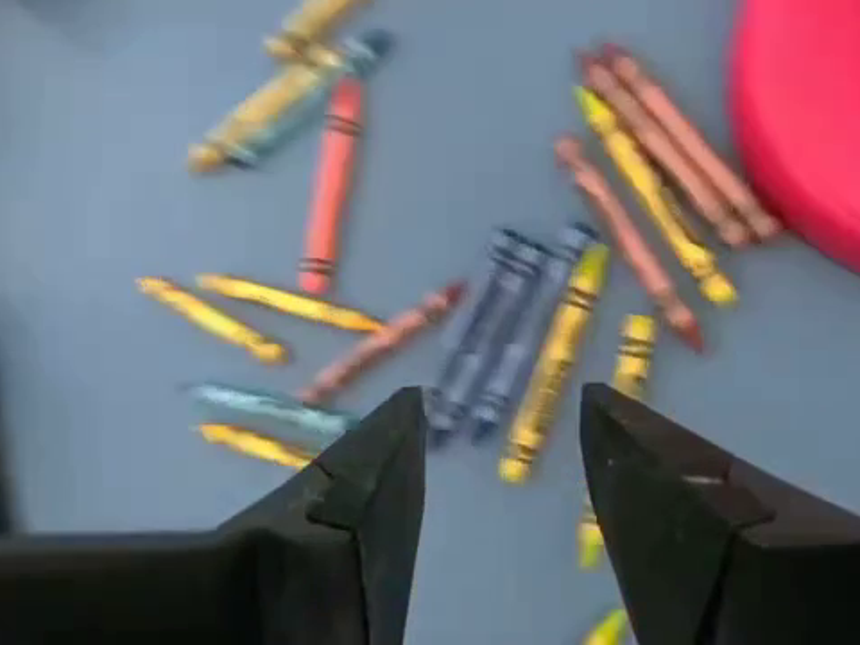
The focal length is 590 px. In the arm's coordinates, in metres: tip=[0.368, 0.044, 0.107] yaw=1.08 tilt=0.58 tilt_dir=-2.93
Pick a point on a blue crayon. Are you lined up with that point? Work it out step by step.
Blue crayon: at (576, 239)
Spot straight below the gripper: (591, 396)
Gap right in the image ≈ -0.004 m
Gap up in the image ≈ 0.057 m
Image right, in the arm's axes = (cos(yaw), sin(yaw)) = (cos(1.08), sin(1.08)) = (0.471, 0.882)
Image up, in the arm's axes = (-sin(yaw), cos(yaw)) = (-0.882, 0.471)
Move = gap right · image right + gap up · image up = -0.004 · (0.471, 0.882) + 0.057 · (-0.882, 0.471) = (-0.052, 0.023) m
New position = tip + move = (0.368, 0.044) + (-0.052, 0.023) = (0.316, 0.067) m
Length of the move = √((-0.052)² + 0.023²) = 0.057 m
Lined up (within 0.02 m)? 0.057 ≥ 0.02, so no
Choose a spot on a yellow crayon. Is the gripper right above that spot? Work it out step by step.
Yellow crayon: at (156, 287)
Spot straight below the gripper: (591, 396)
Gap right in the image ≈ -0.204 m
Gap up in the image ≈ 0.048 m
Image right, in the arm's axes = (cos(yaw), sin(yaw)) = (cos(1.08), sin(1.08)) = (0.471, 0.882)
Image up, in the arm's axes = (-sin(yaw), cos(yaw)) = (-0.882, 0.471)
Move = gap right · image right + gap up · image up = -0.204 · (0.471, 0.882) + 0.048 · (-0.882, 0.471) = (-0.138, -0.157) m
New position = tip + move = (0.368, 0.044) + (-0.138, -0.157) = (0.230, -0.113) m
Length of the move = √((-0.138)² + (-0.157)²) = 0.209 m
Lined up (within 0.02 m)? 0.209 ≥ 0.02, so no
